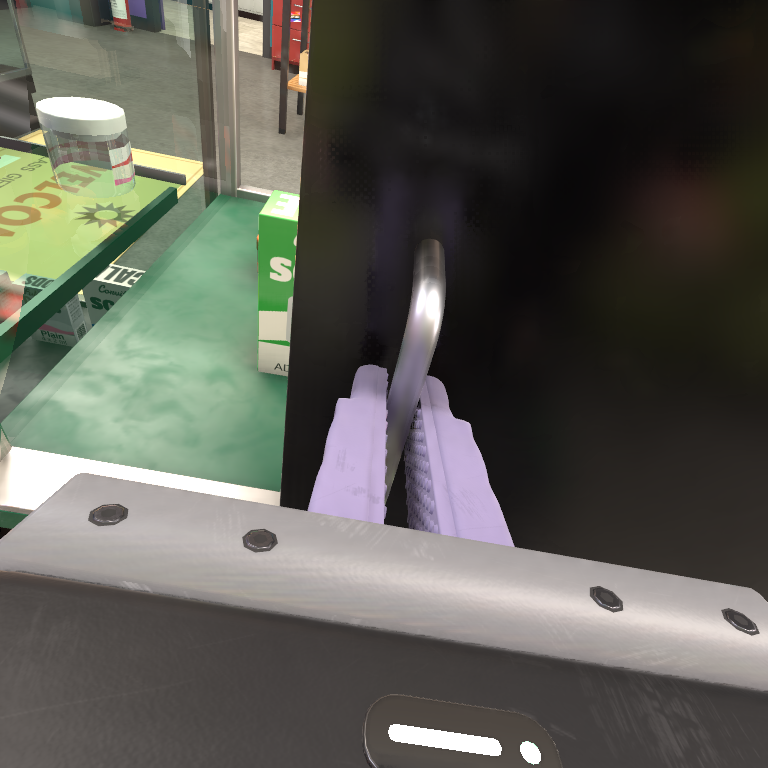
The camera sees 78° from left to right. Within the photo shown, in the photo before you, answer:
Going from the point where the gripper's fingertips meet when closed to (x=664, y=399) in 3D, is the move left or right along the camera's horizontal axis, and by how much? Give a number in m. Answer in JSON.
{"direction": "right", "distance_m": 0.110}

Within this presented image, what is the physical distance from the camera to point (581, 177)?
14.2 cm

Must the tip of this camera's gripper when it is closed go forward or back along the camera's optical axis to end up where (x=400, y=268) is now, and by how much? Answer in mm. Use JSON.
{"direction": "back", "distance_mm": 20}

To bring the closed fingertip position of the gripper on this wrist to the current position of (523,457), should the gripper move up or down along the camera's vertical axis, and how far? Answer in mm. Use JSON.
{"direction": "down", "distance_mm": 29}

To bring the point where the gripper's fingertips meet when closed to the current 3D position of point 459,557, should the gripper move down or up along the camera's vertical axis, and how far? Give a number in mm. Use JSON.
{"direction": "down", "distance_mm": 20}

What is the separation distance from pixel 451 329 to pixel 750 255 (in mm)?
98

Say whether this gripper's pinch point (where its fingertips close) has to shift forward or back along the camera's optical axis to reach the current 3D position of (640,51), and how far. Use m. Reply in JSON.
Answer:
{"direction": "back", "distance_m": 0.064}

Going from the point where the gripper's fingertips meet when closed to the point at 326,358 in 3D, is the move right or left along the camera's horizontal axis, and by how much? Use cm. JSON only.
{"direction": "left", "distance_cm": 2.8}

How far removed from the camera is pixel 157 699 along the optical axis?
44 millimetres

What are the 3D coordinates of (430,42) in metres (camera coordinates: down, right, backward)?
(-0.088, 0.012, -0.123)

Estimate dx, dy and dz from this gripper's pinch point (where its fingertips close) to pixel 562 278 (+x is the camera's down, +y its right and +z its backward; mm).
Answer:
(-42, 57, 22)

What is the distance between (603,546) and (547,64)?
0.783ft

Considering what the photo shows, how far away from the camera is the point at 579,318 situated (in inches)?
6.81

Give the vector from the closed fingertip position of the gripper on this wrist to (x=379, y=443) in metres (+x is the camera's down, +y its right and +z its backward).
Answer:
(0.010, -0.006, 0.062)

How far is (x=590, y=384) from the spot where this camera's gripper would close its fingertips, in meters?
0.079

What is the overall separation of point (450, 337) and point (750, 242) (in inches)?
3.92

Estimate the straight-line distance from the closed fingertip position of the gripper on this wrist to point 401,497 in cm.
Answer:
8.5

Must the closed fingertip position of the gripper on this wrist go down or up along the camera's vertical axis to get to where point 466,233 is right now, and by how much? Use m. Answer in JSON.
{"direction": "up", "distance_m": 0.055}

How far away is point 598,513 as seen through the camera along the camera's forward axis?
0.811 ft

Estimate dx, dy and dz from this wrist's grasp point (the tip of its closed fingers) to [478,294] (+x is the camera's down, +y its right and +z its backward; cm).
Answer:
(-3.8, 2.9, 1.6)
